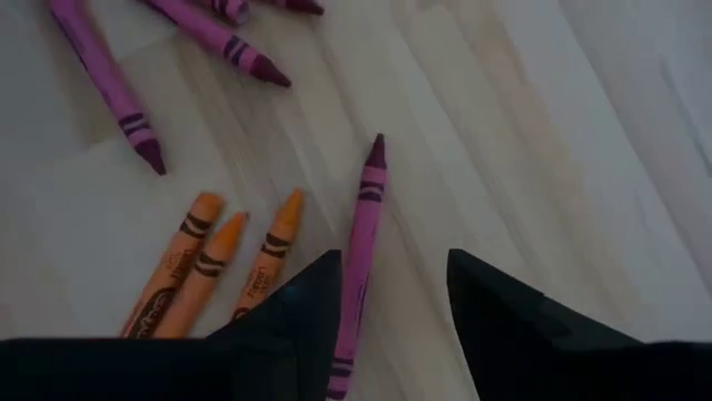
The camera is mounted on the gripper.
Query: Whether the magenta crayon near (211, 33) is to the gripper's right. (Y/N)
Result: N
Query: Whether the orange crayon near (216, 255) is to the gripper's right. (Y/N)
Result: N
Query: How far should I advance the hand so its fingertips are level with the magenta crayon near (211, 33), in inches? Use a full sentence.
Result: Measured along the approach axis, the fingertips are short of the magenta crayon near (211, 33) by 1.8 in.
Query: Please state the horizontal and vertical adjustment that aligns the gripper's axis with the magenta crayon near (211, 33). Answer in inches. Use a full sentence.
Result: To line the gripper up with the magenta crayon near (211, 33) in its own frame, it should move 2.5 in to the left and 2.6 in up.
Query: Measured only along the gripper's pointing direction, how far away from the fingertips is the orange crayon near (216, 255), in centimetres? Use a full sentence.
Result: Looking down the gripper's axis, the fingertips are behind the orange crayon near (216, 255) by 1.7 cm.
